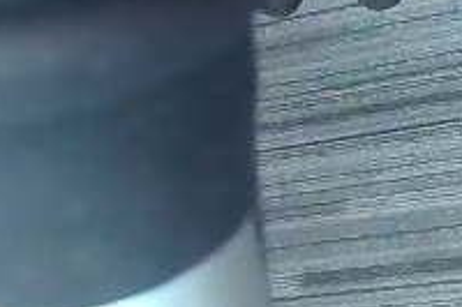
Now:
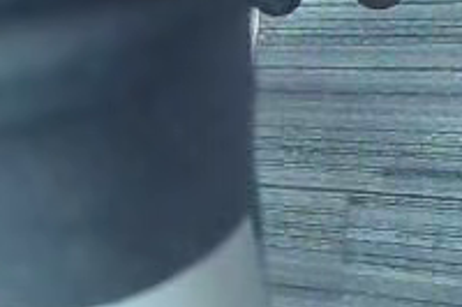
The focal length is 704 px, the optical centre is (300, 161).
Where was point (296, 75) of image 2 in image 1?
hidden
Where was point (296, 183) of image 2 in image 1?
hidden
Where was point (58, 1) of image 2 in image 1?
on the gripper
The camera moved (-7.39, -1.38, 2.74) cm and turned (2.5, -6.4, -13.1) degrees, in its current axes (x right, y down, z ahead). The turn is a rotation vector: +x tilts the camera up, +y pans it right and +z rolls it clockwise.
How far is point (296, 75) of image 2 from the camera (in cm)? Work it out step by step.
Match in image 1: hidden, so can't triangulate
Estimated depth ≈ 68.7 cm
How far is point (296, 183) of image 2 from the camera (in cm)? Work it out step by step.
Match in image 1: hidden, so can't triangulate
Estimated depth ≈ 67.2 cm
